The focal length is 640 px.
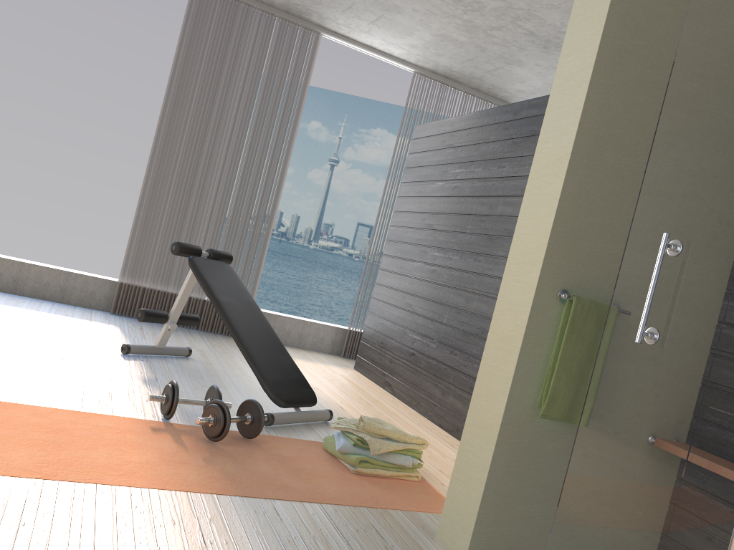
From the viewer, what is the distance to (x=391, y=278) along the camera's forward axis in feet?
16.9

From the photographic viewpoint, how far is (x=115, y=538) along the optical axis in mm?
1723

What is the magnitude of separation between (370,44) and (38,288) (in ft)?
11.1

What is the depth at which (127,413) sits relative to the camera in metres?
2.78

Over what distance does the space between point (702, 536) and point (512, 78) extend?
4691 millimetres

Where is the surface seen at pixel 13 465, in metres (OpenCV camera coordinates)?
(-1.11, 0.60, 2.00)

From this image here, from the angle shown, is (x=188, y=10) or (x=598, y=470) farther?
(x=188, y=10)

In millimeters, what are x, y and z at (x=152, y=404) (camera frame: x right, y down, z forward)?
(-1011, 613, 2994)

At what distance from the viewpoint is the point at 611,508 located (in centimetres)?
168

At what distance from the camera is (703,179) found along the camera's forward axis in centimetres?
165

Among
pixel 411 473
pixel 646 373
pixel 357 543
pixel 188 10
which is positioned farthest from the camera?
pixel 188 10

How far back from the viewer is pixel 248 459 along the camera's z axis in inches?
102

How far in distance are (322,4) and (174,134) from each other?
1566 mm

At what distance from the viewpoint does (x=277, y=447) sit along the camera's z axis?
2.83 metres

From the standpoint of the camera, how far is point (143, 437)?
8.32ft

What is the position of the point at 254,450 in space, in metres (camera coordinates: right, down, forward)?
(-0.48, 0.75, 2.71)

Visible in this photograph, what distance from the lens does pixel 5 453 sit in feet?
6.79

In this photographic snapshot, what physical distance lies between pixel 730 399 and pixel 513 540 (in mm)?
1033

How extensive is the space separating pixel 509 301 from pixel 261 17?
4057 millimetres

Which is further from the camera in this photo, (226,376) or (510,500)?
(226,376)

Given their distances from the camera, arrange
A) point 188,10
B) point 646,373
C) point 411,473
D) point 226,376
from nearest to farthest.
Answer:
point 646,373
point 411,473
point 226,376
point 188,10

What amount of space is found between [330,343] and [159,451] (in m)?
3.51

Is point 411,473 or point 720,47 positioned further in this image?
point 411,473
